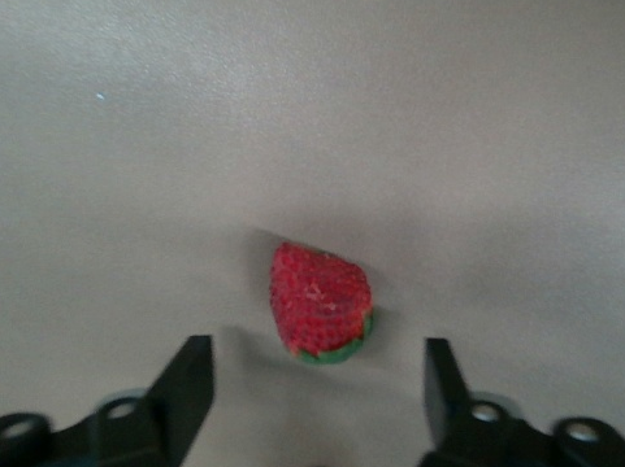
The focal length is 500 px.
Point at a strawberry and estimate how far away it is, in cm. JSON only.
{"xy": [321, 297], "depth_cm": 14.8}
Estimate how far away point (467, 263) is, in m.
0.169
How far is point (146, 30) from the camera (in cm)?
16.4
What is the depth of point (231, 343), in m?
0.170
